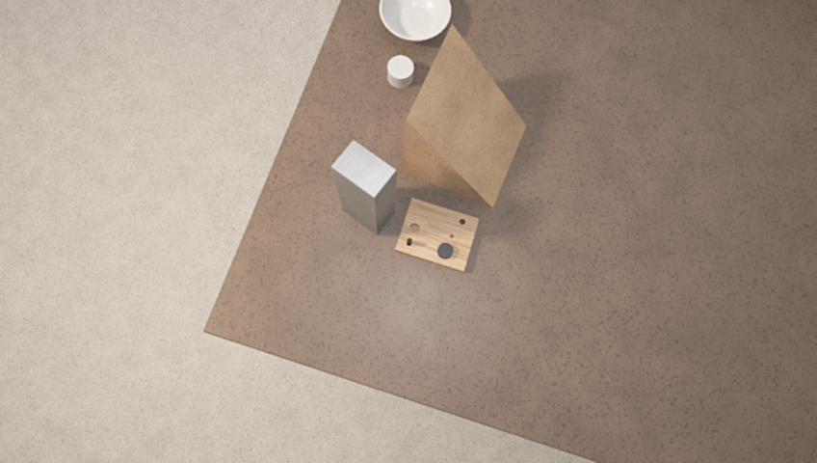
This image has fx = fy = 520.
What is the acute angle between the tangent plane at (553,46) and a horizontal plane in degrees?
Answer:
about 0°
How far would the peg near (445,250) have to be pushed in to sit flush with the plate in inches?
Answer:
about 0.3 in
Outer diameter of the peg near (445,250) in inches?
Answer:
about 0.9 in
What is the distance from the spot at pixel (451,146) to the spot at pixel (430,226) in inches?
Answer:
about 4.8 in
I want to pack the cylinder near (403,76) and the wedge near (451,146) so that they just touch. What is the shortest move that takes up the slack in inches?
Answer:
about 1.8 in
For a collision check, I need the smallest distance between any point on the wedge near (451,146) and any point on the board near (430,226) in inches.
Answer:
about 1.1 in
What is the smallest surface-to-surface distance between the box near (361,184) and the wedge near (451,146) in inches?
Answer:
about 2.4 in
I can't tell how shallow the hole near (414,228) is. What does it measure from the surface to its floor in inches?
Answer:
about 0.3 in
